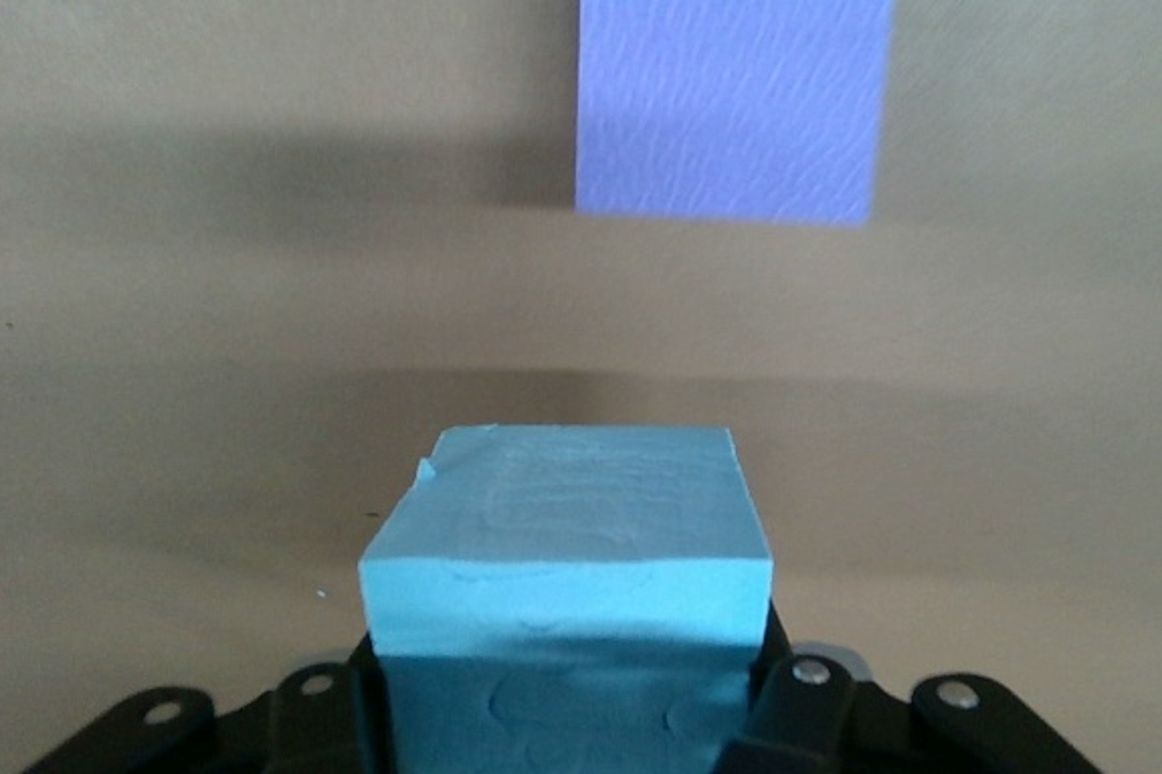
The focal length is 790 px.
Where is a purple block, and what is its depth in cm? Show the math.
Position in the image: (744, 55)
Opposite edges: (581, 47), (886, 63)
Size in pixels = √((886 − 581)² + (63 − 47)²) = 305 px
Actual size ≈ 5.5 cm
Distance from the camera = focal length × actual size ÷ size in pixels = 790 × 5.5 ÷ 305 = 14.2 cm
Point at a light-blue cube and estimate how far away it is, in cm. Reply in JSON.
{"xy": [564, 599], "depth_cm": 12.0}
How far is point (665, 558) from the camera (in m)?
0.119
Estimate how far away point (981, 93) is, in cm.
20.4
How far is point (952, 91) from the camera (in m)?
0.204
